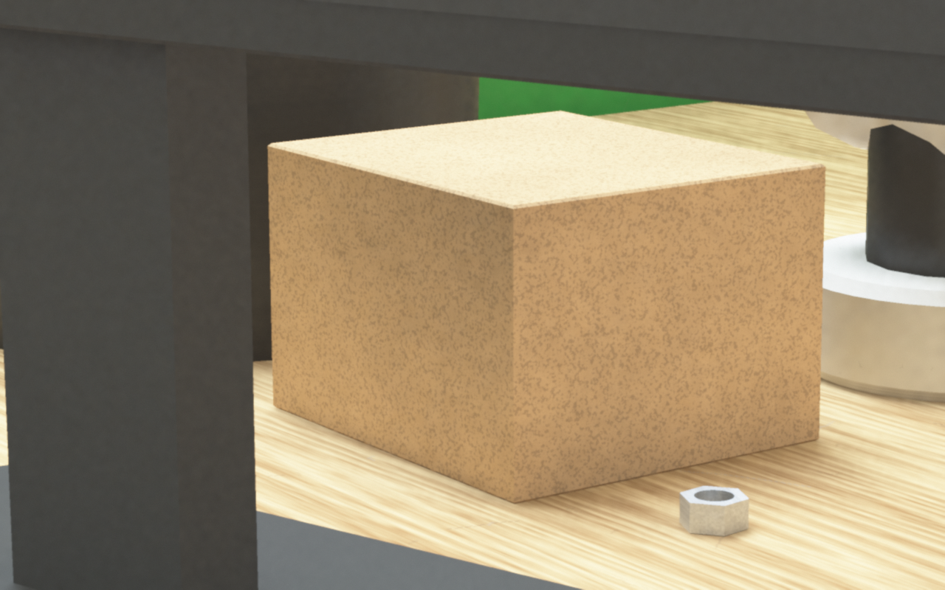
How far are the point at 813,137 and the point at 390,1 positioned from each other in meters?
0.829

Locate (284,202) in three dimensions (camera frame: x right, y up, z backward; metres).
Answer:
(-0.056, 0.028, -0.809)

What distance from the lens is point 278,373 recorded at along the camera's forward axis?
0.825m

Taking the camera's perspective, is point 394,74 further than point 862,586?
Yes

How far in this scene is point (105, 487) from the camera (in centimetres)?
61.1

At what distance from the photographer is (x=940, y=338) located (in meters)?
0.825

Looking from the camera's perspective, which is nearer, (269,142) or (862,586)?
(862,586)

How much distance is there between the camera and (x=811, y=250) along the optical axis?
77.6 centimetres

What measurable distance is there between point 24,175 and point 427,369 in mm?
178

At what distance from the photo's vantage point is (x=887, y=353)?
83.4cm

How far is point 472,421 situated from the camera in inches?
29.15

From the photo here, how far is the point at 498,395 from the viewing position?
72.8cm

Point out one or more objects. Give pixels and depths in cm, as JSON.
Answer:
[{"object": "box", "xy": [547, 298], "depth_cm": 72.3}]

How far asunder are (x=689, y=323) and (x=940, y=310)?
107mm

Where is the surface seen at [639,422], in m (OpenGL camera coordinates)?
(0.046, -0.035, -0.750)

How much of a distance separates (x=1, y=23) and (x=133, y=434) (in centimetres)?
9.5

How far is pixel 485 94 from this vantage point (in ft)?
4.449

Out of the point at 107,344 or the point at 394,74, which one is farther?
the point at 394,74
